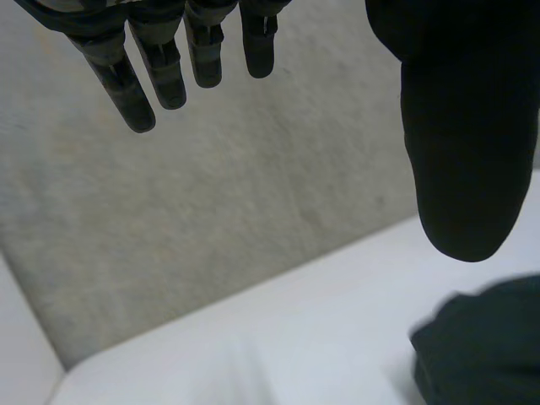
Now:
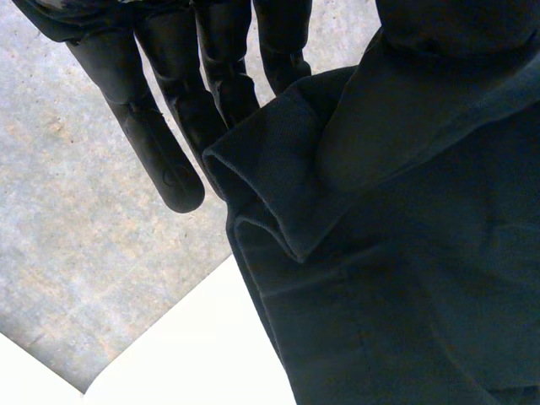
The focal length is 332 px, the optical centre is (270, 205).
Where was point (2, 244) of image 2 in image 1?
[54, 210]
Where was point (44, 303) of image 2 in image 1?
[66, 274]
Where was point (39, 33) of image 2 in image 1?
hidden
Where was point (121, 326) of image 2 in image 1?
[124, 320]
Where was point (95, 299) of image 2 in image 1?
[111, 287]
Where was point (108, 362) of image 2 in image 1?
[99, 349]
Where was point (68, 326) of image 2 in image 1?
[78, 303]
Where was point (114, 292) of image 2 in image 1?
[130, 287]
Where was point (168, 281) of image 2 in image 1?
[181, 294]
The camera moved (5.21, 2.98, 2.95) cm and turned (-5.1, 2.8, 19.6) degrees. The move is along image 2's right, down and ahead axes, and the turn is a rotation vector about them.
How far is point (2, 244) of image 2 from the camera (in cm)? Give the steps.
Match in image 1: (54, 210)
Lens distortion: small
With the camera's turn undone = (54, 210) rotated by (5.1, -2.8, -19.6) degrees = (42, 258)
Disparity in x = 42 - 2 = 40 px
Pixels from centre = 42 - 270 = -228 px
Depth = (focal length * move right - pixels from centre * move ahead) / disparity = (332 * 5.21 - (-228) * 2.95) / 40 = (1729.72 - (-672.6)) / 40 = 2402.32 / 40 = 60.1 cm
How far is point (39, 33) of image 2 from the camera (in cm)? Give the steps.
Match in image 1: hidden, so can't triangulate
Depth by eye ≈ 57.0 cm
